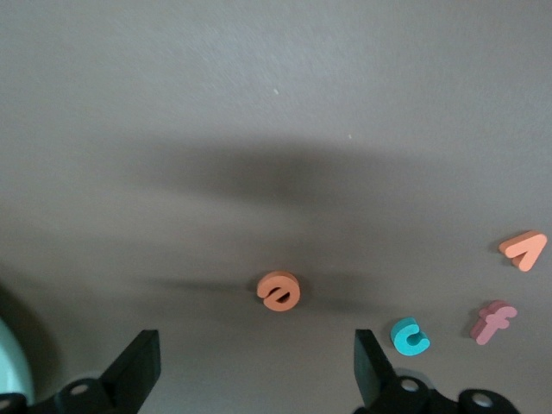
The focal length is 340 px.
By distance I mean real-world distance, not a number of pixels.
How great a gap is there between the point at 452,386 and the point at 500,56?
0.221 m

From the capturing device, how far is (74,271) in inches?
8.34

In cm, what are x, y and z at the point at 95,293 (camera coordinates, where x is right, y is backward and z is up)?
(-12.0, -21.7, -5.4)

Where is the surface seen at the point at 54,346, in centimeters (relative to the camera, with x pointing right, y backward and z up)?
(-15.3, -22.7, -9.3)

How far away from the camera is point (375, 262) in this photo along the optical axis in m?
0.213

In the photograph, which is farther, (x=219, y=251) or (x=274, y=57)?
(x=219, y=251)

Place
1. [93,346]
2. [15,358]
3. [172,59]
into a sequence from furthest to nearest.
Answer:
[93,346], [15,358], [172,59]

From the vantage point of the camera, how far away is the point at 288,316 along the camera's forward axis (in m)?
0.223

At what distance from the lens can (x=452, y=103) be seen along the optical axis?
18.7 cm

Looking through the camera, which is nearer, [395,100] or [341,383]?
[395,100]

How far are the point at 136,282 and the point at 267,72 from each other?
15.3cm

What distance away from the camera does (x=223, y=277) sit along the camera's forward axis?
21.4 centimetres

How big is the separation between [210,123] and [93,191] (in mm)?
82

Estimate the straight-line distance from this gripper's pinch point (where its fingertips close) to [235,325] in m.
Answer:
0.065

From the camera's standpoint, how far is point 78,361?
0.757ft

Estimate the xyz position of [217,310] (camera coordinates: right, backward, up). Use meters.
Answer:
(-0.040, -0.221, -0.066)

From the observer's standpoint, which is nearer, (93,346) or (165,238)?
(165,238)

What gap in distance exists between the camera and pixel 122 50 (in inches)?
6.96

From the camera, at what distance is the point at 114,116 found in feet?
0.611

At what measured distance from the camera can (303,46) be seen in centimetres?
17.7

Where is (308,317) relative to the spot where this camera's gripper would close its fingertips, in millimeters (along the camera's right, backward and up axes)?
(30, -59, -9)

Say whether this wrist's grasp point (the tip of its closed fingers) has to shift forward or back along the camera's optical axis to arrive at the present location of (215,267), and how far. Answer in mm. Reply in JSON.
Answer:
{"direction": "forward", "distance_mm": 48}

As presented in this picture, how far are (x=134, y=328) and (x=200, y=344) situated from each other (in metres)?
0.046

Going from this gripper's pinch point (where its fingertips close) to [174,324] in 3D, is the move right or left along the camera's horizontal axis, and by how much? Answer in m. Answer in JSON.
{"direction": "left", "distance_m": 0.060}

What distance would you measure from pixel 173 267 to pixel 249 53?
0.443 feet

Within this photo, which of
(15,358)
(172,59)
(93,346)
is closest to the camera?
(172,59)

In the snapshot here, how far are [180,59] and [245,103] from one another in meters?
0.041
